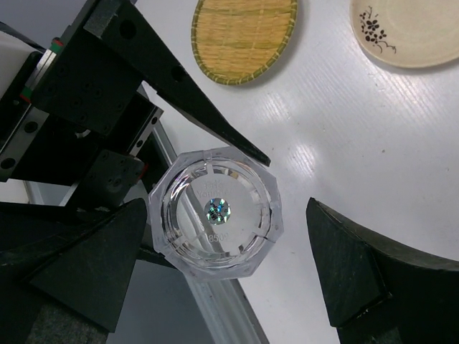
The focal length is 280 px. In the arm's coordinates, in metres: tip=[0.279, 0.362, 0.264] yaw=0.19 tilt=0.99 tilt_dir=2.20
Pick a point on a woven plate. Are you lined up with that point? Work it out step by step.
Woven plate: at (244, 36)
Spot straight below the gripper: (225, 205)
Gap right in the picture ≈ -0.133 m, after correcting for the viewing angle (in raw pixels, the point is right of the landing spot)
Gap up in the picture ≈ 0.213 m
Picture right, in the arm's axes = (cos(yaw), sin(yaw)) = (cos(0.19), sin(0.19)) = (0.982, 0.189)
Picture up, in the arm's axes = (-sin(yaw), cos(yaw)) = (-0.189, 0.982)
Move = gap right · picture right + gap up · picture up = -0.133 · (0.982, 0.189) + 0.213 · (-0.189, 0.982) = (-0.171, 0.184) m
Target = tip + move = (0.279, 0.362) + (-0.171, 0.184) = (0.108, 0.546) m
Length of the move = √((-0.171)² + 0.184²) = 0.251 m
Lined up (within 0.02 m)? 0.251 ≥ 0.02, so no
